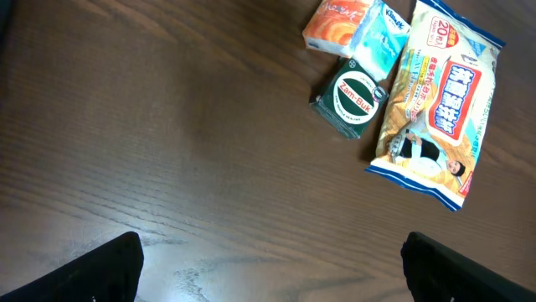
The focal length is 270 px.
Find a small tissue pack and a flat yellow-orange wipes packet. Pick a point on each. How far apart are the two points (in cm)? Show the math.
Small tissue pack: pixel (335, 24), depth: about 26.1 cm
Flat yellow-orange wipes packet: pixel (440, 93), depth: about 30.1 cm
Gap in the image plane: about 13.9 cm
Depth gap = 30.1 - 26.1 = 4.0 cm
Total distance = sqrt(gap in the image plane^2 + depth gap^2) = sqrt(13.9^2 + 4.0^2) = 14.5 cm
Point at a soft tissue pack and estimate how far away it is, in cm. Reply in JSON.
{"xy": [378, 38], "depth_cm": 28.7}
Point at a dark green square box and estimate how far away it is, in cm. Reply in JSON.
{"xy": [352, 100], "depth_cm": 28.5}
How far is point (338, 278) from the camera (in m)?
0.310
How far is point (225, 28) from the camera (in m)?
0.274
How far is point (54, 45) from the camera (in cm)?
23.4
